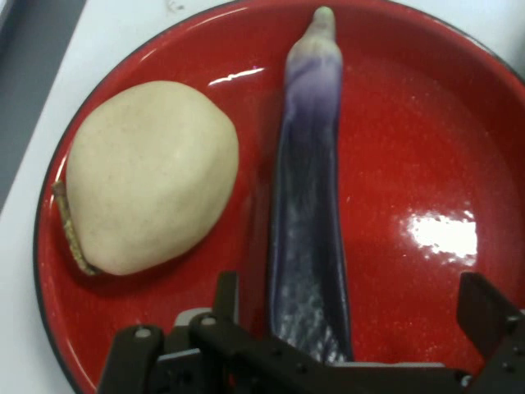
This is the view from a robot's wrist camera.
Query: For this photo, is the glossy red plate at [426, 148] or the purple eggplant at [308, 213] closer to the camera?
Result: The purple eggplant
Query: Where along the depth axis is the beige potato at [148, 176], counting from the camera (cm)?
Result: 20.0 cm
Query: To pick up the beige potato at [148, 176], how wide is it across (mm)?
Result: 84 mm
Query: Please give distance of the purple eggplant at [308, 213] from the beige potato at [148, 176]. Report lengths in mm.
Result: 71 mm
